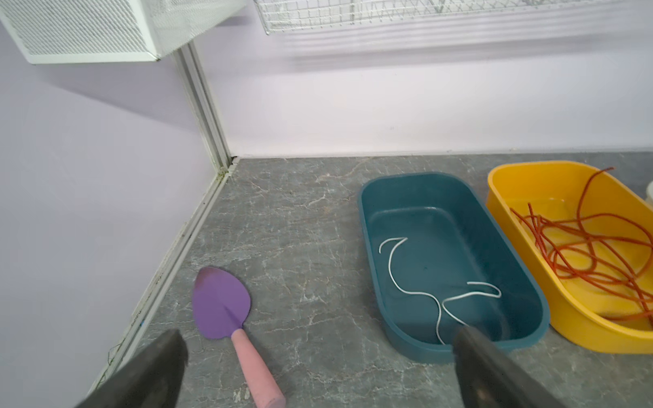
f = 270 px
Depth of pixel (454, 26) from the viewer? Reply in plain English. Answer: The depth of pixel (454, 26) is 46.8 centimeters.
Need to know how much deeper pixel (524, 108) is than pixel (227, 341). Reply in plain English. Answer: Seen from the camera, pixel (524, 108) lies further off than pixel (227, 341) by about 20.3 centimeters.
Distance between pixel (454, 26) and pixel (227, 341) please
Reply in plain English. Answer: The distance separating pixel (454, 26) and pixel (227, 341) is roughly 57.7 centimeters.
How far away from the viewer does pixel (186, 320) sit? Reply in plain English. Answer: Relative to the camera, pixel (186, 320) sits at a depth of 36.4 centimeters.
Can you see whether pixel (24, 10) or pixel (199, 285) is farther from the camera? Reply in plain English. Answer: Looking at pixel (24, 10) and pixel (199, 285), the one further back is pixel (199, 285).
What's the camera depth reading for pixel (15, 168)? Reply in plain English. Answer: The camera's distance to pixel (15, 168) comes out to 25.5 centimeters.
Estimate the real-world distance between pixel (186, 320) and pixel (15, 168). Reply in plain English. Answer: Taking depth into account, pixel (186, 320) and pixel (15, 168) are 24.2 centimeters apart.
